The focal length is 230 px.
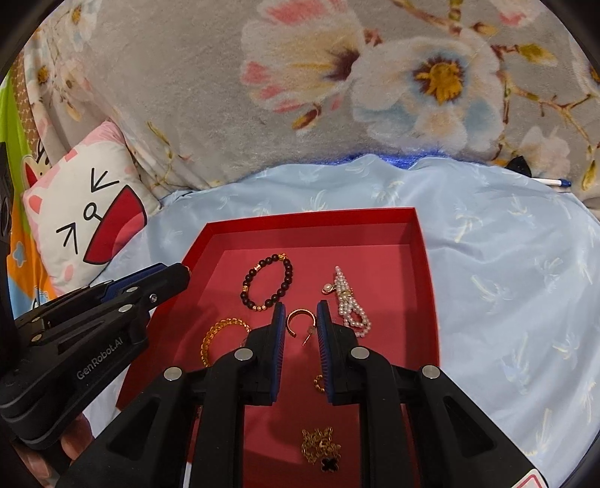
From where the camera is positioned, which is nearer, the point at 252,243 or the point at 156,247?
the point at 252,243

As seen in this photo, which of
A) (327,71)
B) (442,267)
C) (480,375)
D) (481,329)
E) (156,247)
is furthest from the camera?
(156,247)

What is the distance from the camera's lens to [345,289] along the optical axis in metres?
0.200

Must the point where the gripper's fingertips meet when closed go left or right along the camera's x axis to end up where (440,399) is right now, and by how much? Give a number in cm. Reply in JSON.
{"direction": "right", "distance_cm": 4.0}

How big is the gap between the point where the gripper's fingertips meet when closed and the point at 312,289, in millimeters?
98

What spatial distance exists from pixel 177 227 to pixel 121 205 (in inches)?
6.93

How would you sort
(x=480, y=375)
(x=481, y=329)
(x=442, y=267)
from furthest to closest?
1. (x=442, y=267)
2. (x=481, y=329)
3. (x=480, y=375)

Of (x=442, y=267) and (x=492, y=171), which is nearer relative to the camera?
(x=442, y=267)

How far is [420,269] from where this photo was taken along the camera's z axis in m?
0.176

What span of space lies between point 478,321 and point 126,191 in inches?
24.02

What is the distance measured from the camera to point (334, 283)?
0.216 m

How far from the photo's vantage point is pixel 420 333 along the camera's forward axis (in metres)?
0.159

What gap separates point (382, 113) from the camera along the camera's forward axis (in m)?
0.260

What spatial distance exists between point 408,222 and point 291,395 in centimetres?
18.9

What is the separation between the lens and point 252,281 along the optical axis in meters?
0.253

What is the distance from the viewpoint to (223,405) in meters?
0.051

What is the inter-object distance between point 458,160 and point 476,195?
92 millimetres

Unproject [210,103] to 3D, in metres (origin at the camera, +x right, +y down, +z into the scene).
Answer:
(-0.142, -0.234, 0.289)

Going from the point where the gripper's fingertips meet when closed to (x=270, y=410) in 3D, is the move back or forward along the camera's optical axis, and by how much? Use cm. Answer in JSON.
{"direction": "forward", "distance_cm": 2.5}

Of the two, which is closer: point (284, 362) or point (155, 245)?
point (284, 362)

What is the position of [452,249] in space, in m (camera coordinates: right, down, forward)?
(0.156, -0.004, 0.203)

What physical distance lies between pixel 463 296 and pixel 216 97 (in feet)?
1.334

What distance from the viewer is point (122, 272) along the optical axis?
0.345m

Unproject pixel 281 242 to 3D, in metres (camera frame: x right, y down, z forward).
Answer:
(-0.024, -0.011, 0.270)

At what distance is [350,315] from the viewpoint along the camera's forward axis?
19.0cm

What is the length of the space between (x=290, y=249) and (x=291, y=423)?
0.186 m

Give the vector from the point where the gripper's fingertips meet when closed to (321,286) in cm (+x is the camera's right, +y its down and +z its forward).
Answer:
(1.8, -0.3, 9.7)
